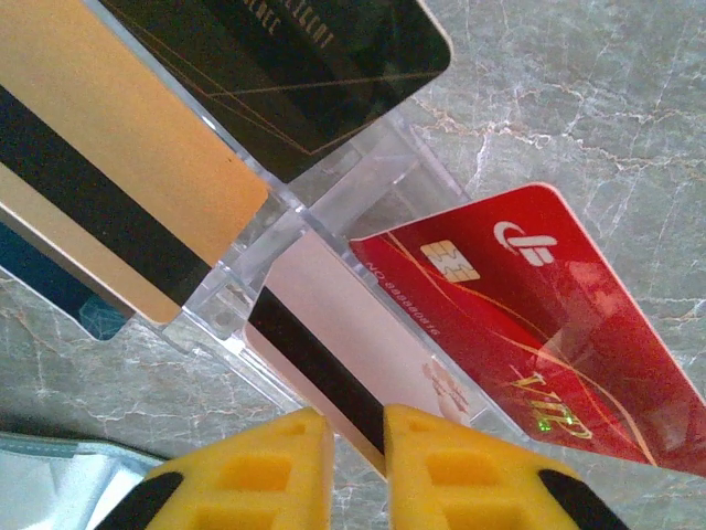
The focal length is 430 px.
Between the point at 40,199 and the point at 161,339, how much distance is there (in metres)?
0.12

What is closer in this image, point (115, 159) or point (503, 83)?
point (115, 159)

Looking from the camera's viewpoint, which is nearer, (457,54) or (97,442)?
(457,54)

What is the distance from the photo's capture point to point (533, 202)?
0.06 m

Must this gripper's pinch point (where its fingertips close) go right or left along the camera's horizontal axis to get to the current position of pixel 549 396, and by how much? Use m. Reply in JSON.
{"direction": "right", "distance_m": 0.046}

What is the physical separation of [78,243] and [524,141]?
0.16m

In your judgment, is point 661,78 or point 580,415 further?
point 661,78

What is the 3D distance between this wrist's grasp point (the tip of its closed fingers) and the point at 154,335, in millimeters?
119

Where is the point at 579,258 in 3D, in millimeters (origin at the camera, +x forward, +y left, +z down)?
(66, -34, 0)

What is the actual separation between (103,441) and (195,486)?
0.17 meters

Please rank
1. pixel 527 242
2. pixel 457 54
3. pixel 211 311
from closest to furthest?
pixel 527 242
pixel 457 54
pixel 211 311

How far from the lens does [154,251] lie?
0.08m

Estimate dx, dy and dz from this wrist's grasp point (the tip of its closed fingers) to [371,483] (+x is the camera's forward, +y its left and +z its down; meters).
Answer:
(0.124, -0.007, 0.077)

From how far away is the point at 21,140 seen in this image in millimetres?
71

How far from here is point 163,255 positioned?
0.271 feet

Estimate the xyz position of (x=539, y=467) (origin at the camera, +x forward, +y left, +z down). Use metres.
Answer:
(0.065, -0.028, 0.031)

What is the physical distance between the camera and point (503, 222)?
0.226ft

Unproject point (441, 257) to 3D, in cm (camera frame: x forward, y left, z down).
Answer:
(8.4, -1.6, -0.1)

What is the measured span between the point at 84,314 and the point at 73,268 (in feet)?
0.04

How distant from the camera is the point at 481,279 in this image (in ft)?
0.27

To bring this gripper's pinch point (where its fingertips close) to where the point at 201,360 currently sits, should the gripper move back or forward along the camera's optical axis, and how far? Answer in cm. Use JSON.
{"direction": "forward", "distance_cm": 9.0}

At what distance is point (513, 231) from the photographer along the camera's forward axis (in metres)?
0.07

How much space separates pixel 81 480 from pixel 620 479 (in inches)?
10.85

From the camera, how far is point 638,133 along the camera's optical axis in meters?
0.17

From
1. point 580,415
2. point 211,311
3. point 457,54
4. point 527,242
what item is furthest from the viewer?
point 211,311

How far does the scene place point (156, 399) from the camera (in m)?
0.19

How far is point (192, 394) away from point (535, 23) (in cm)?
20.3
